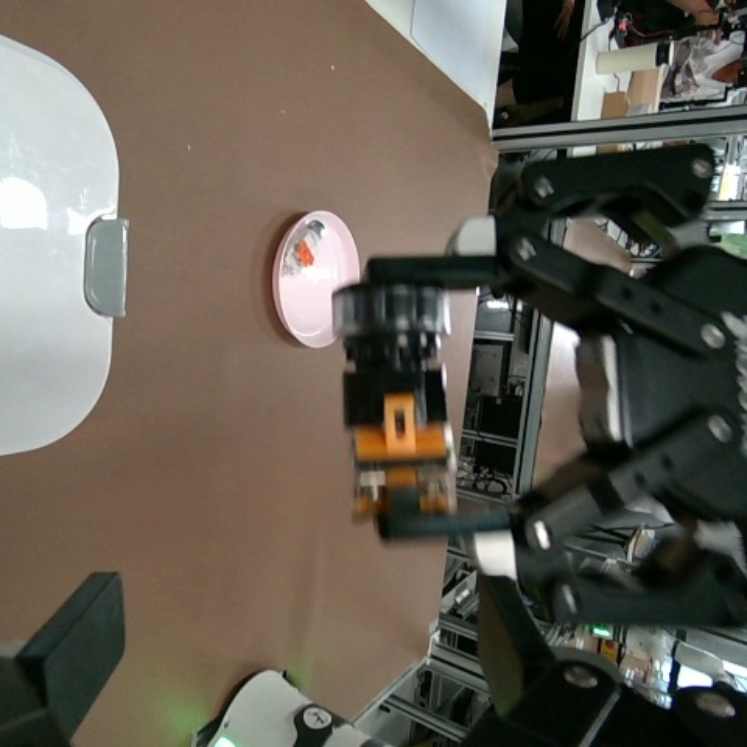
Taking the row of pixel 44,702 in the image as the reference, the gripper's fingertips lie above it.
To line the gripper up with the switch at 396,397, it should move 28 mm right and 55 mm up.
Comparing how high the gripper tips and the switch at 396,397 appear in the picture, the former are lower.
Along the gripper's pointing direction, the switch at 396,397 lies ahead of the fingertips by 27 mm.
